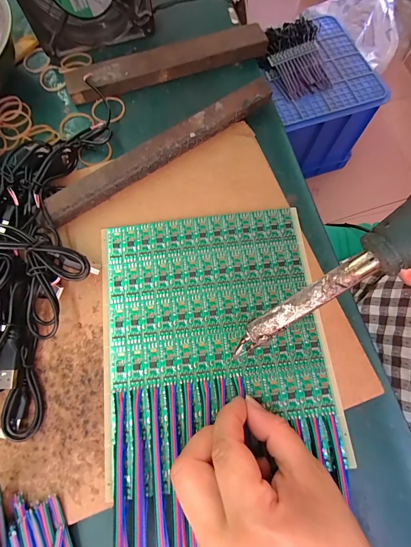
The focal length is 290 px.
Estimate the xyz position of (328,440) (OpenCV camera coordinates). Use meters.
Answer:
(0.084, 0.114, 0.196)

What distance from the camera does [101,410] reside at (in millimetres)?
203

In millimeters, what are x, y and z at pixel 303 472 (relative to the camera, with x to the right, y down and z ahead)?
(53, 109, 158)

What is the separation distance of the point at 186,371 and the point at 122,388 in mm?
47

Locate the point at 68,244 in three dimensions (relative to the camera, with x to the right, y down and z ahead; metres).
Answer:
(-0.114, -0.025, 0.242)

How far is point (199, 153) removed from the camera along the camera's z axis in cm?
26.6

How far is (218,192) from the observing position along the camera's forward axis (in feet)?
0.843

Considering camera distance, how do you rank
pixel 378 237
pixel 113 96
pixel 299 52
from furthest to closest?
pixel 299 52 → pixel 113 96 → pixel 378 237

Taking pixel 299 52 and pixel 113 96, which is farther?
pixel 299 52

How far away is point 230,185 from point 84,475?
0.807 ft

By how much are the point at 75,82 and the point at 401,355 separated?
0.411 m

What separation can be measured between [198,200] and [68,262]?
11.8 centimetres

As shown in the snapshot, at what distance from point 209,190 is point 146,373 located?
0.529 ft

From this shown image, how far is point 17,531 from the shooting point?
0.176 metres

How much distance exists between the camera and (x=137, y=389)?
0.206 m

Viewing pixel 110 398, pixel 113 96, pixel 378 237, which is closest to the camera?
pixel 378 237

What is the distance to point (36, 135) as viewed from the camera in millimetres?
279

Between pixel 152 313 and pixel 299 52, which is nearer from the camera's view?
pixel 152 313

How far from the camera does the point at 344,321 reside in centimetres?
22.2

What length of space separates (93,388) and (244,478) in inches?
4.77

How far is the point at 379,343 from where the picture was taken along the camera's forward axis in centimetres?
29.9

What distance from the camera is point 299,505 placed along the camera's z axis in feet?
0.460

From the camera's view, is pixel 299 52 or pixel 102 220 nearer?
pixel 102 220
